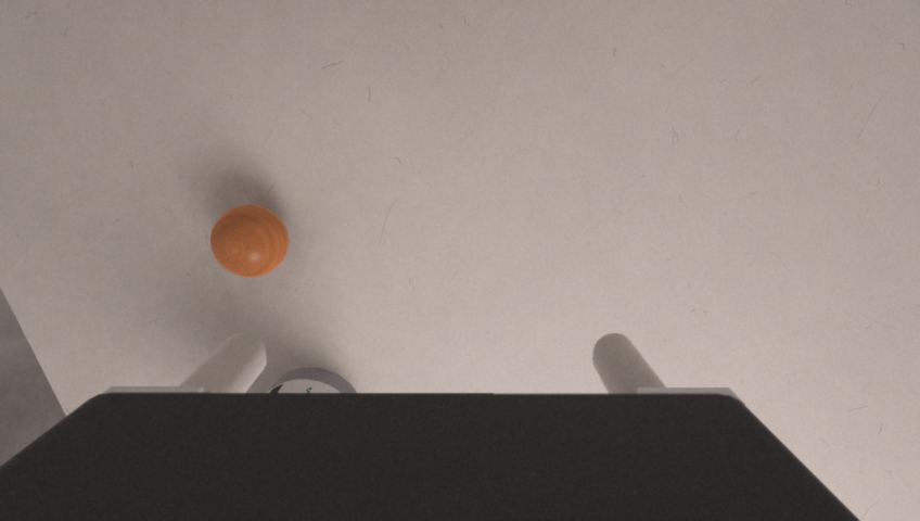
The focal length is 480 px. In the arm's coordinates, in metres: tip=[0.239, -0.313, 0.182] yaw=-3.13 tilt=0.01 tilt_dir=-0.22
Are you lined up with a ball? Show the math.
Ball: pixel (250, 240)
Going straight down, the gripper lands at: (444, 252)
Error right in the image ≈ -0.097 m
Error up in the image ≈ 0.015 m
Image right, in the arm's axes = (cos(yaw), sin(yaw)) = (cos(-3.13), sin(-3.13)) = (-1.000, -0.012)
Image up, in the arm's axes = (-sin(yaw), cos(yaw)) = (0.012, -1.000)
Move = error right × image right + error up × image up = -0.097 × (-1.000, -0.012) + 0.015 × (0.012, -1.000) = (0.097, -0.014) m
New position = tip + move = (0.239, -0.313) + (0.097, -0.014) = (0.336, -0.327) m
Length of the move = √(0.097² + (-0.014)²) = 0.098 m
Lined up (within 0.02 m)? 0.098 ≥ 0.02, so no
